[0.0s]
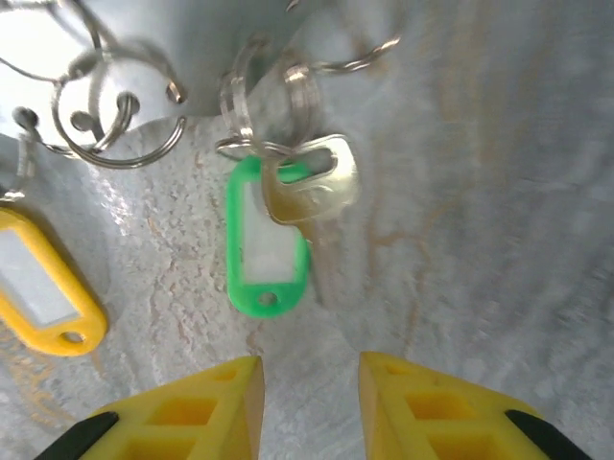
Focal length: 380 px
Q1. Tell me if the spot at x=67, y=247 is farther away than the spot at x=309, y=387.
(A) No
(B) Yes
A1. (A)

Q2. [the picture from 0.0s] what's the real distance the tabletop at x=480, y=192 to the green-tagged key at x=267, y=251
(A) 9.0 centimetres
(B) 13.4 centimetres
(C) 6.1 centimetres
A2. (C)

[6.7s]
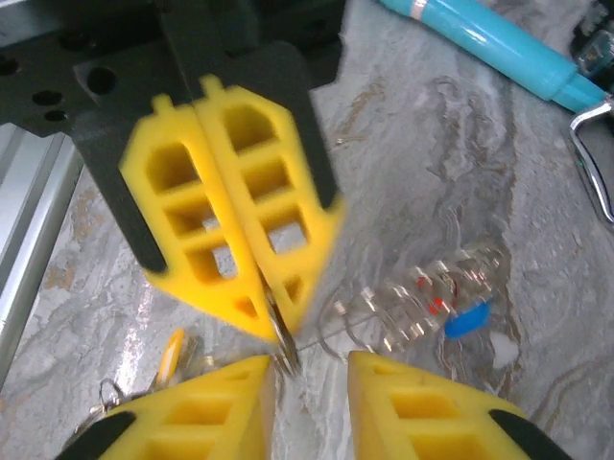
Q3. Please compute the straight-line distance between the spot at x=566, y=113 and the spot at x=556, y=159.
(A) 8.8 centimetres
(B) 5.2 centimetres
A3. (B)

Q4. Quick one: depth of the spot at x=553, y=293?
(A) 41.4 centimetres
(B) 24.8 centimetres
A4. (B)

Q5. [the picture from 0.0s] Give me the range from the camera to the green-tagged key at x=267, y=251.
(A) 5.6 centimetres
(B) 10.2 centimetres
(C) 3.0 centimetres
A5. (B)

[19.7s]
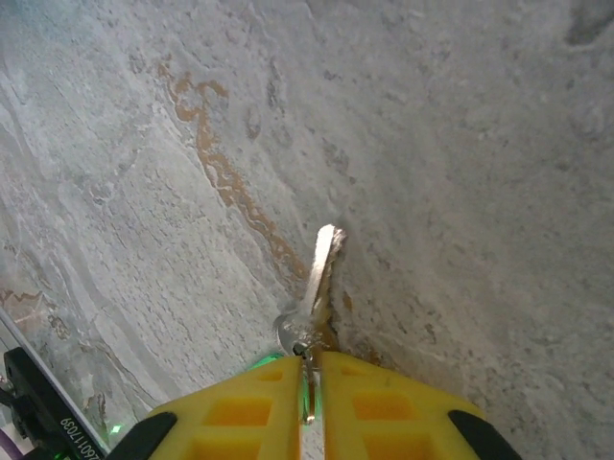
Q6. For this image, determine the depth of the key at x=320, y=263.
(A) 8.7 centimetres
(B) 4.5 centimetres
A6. (A)

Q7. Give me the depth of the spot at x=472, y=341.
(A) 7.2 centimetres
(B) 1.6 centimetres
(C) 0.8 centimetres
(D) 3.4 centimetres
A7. (A)

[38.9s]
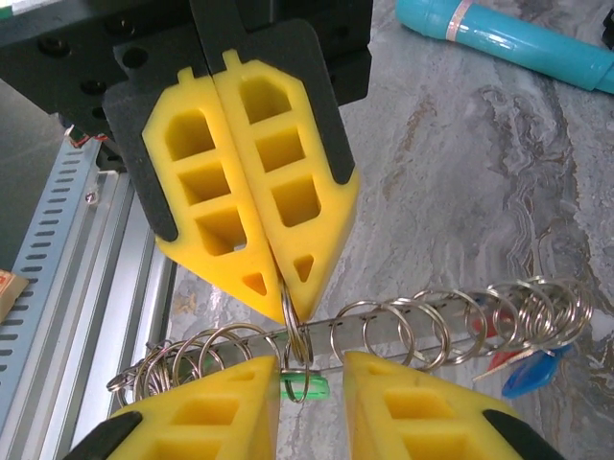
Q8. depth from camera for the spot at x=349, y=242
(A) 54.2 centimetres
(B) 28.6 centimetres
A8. (B)

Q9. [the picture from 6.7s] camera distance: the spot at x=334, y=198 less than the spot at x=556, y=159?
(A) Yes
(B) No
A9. (A)

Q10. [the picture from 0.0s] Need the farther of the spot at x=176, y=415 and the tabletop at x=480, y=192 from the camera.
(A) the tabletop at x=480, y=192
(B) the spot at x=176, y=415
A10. (A)

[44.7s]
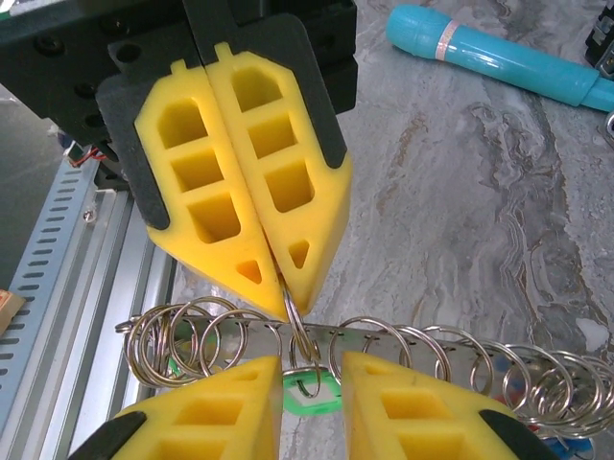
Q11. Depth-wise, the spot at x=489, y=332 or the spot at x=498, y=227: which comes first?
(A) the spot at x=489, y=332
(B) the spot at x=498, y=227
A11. (A)

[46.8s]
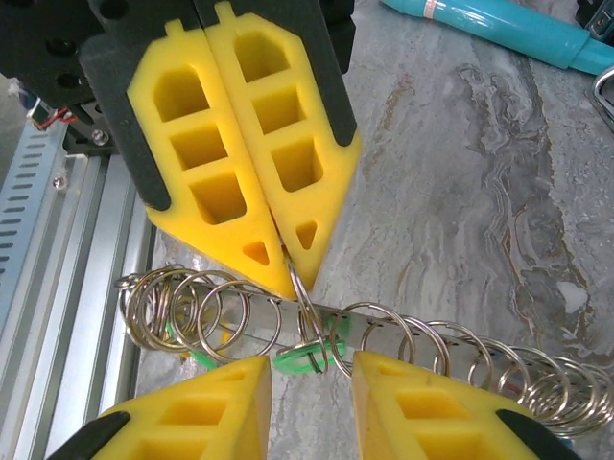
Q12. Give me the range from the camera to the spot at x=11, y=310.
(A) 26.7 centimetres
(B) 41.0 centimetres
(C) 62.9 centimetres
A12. (A)

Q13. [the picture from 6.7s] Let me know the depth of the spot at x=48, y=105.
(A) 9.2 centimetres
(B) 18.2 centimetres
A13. (A)

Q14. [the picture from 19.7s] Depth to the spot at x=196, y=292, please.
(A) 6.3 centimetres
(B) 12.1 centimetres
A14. (B)

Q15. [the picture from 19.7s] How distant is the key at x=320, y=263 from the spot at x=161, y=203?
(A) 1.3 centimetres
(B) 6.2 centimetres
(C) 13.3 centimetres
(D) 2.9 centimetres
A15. (B)

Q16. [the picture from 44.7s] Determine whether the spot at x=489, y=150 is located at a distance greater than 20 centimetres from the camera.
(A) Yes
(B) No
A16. (A)

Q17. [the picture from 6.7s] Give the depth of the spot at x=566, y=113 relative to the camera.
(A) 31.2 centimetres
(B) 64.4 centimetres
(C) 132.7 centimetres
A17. (A)

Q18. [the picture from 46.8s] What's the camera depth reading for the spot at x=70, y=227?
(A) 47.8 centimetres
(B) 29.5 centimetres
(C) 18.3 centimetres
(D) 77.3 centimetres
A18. (B)

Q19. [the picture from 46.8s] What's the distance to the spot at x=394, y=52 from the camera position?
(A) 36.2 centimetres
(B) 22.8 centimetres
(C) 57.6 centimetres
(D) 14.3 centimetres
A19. (A)

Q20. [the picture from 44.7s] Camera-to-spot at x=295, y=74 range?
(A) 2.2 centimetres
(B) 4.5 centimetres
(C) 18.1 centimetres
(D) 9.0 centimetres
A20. (D)

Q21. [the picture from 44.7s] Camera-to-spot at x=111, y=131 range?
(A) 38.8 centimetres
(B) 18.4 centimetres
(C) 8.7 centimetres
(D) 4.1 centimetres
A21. (C)

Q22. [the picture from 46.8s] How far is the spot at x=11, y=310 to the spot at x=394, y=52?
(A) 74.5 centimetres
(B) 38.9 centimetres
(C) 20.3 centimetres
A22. (B)

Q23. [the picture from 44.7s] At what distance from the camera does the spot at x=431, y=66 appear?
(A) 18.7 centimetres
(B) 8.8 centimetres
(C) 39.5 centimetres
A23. (C)

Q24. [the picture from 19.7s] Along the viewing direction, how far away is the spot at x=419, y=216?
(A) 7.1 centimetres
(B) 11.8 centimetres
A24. (A)

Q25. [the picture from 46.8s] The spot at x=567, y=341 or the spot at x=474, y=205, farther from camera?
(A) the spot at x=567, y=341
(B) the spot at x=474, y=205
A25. (B)

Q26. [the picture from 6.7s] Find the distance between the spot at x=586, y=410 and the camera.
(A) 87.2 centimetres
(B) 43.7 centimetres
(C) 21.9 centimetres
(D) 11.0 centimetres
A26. (C)

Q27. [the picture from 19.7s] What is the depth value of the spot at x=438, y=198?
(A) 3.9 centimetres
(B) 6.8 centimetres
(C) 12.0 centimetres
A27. (B)

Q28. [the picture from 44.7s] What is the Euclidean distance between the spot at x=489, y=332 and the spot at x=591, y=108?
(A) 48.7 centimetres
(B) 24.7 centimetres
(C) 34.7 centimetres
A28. (B)

